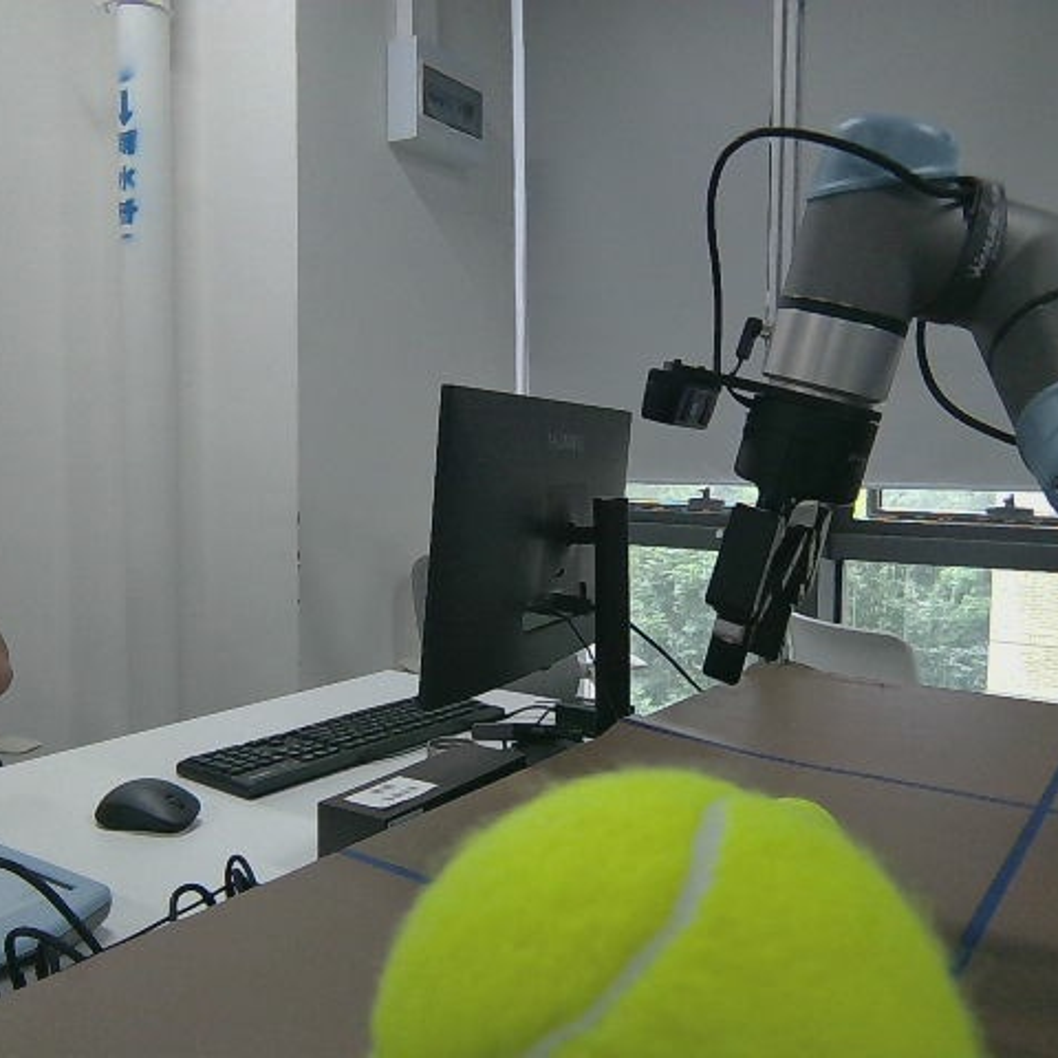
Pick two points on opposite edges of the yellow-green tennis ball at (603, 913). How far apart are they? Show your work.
Physical size ≈ 5.2 cm
Edges: (411, 913), (915, 913)
Size in pixels = 915 - 411 = 504 px
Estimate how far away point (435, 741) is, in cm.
134.1
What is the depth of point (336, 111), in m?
2.382
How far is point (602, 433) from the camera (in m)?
1.326
